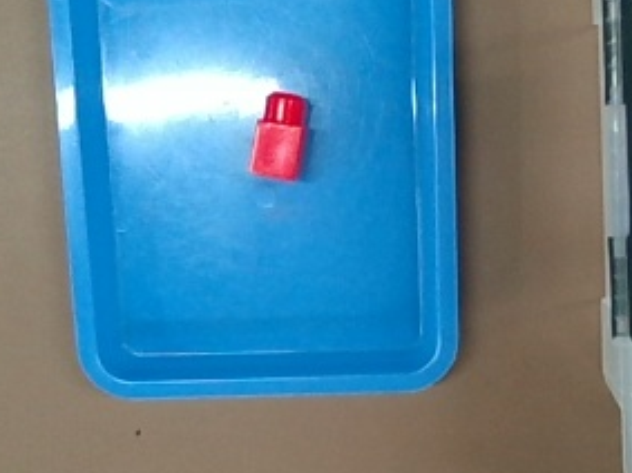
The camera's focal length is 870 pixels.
(1) Compute the depth of the spot at (x=599, y=393) in camera coordinates.
Solution: Judging by eye, the spot at (x=599, y=393) is 61.2 centimeters from the camera.
(2) what is distance of the shallow blue tray at (x=94, y=141) to the camera
Solution: The camera is separated from the shallow blue tray at (x=94, y=141) by 61.4 centimeters.
(3) So how far away from us is the spot at (x=465, y=103) in this picture?
Solution: The range from the camera to the spot at (x=465, y=103) is 60.0 centimeters.
